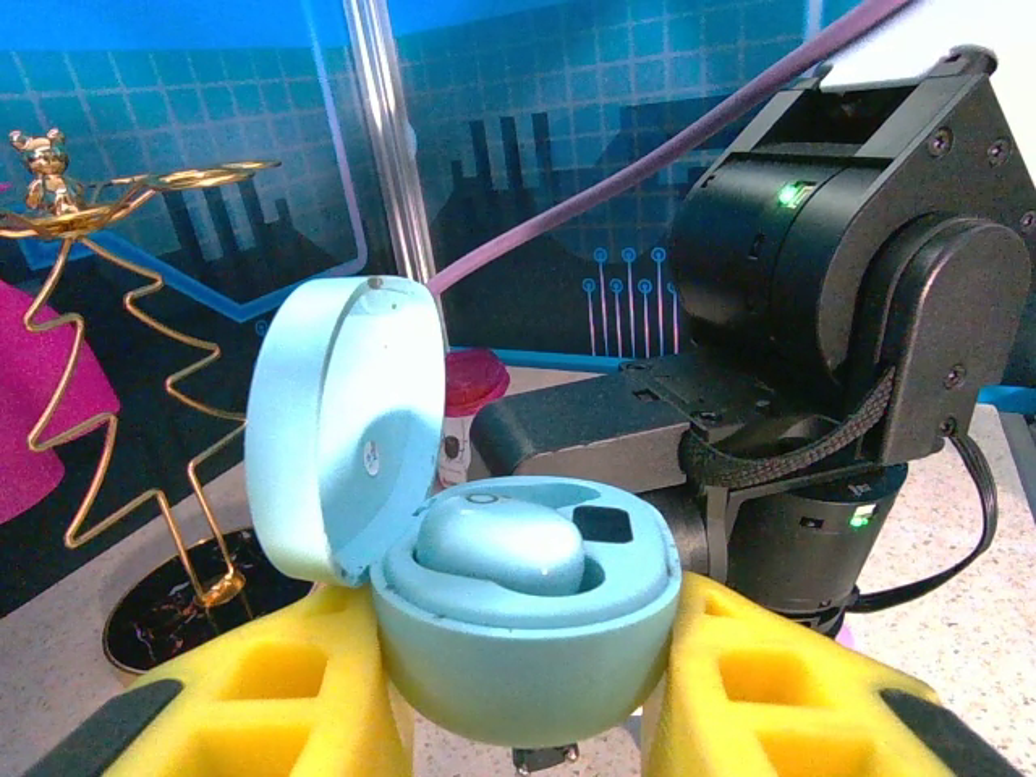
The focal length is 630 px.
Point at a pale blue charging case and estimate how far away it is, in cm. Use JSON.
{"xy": [526, 591], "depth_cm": 6.8}
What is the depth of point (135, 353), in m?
0.576
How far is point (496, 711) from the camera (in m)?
0.067
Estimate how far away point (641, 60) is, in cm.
65.9
